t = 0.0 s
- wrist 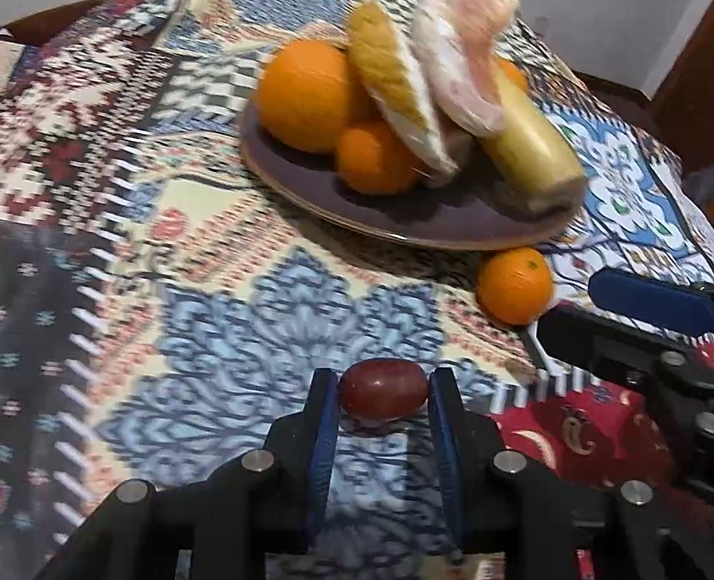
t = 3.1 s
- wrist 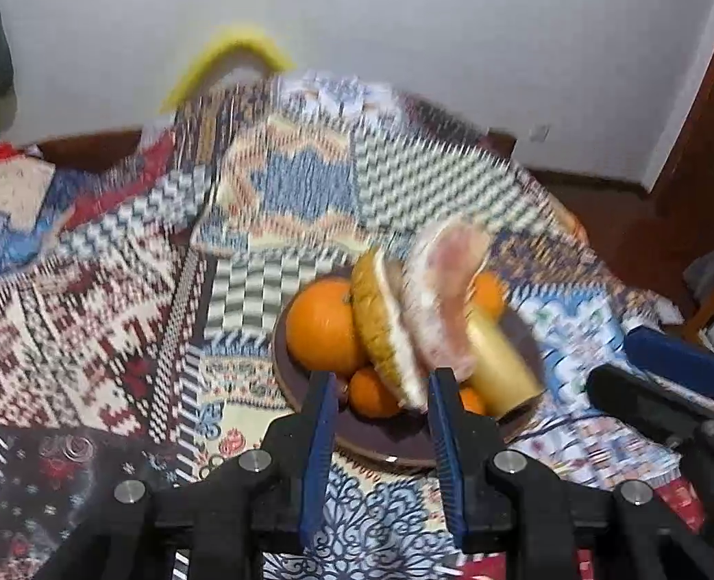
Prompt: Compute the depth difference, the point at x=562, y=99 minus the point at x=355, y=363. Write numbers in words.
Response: Fifty inches.

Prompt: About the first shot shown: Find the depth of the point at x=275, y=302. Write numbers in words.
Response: Six inches.

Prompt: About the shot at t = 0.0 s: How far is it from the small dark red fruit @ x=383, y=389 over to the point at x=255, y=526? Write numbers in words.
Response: Two inches.

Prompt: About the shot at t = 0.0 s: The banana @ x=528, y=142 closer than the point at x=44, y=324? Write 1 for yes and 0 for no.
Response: 0

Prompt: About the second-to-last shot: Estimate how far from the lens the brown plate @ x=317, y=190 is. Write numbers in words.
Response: Seven inches.

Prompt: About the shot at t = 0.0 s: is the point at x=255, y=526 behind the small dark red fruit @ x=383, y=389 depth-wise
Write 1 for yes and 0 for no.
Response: 0

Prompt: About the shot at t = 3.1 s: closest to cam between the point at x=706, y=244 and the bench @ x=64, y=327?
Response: The bench @ x=64, y=327.

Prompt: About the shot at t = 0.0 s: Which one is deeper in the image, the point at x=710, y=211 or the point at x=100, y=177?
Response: The point at x=710, y=211.

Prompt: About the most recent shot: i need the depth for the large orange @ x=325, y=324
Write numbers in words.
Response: Ten inches.

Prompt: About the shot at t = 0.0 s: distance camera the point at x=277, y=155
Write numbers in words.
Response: Eight inches.

